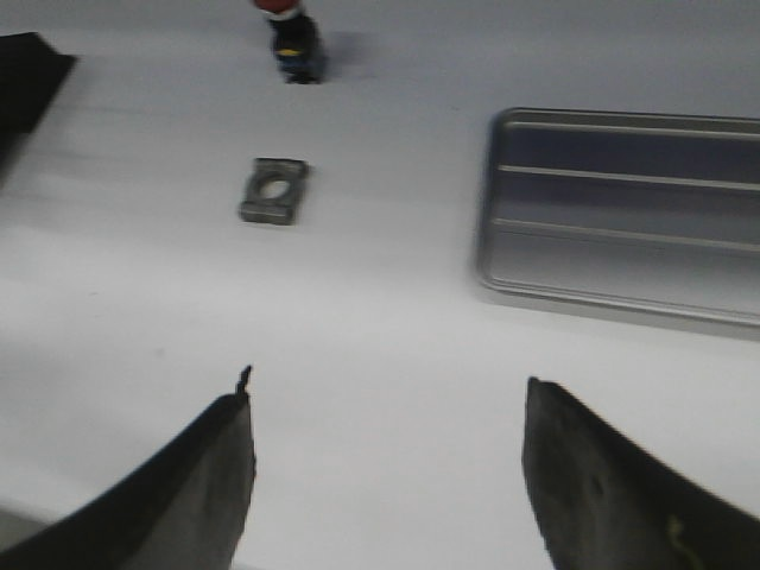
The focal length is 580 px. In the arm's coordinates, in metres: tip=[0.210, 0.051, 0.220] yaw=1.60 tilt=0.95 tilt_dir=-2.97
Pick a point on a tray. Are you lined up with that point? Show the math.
Tray: pixel (615, 210)
Going straight down, the gripper lands at: (470, 557)
Gap right in the picture: about 0.111 m
Gap up in the picture: about 0.189 m
Picture right, in the arm's axes = (cos(yaw), sin(yaw)) = (cos(1.60), sin(1.60)) = (-0.029, 1.000)
Picture up, in the arm's axes = (-sin(yaw), cos(yaw)) = (-1.000, -0.029)
Move = gap right * picture right + gap up * picture up = 0.111 * (-0.029, 1.000) + 0.189 * (-1.000, -0.029) = (-0.192, 0.106) m
Goal = tip + move = (0.210, 0.051) + (-0.192, 0.106) = (0.018, 0.157) m
Length of the move = sqrt((-0.192)^2 + 0.106^2) = 0.219 m
Lined up (within 0.02 m)? 0.219 >= 0.02, so no
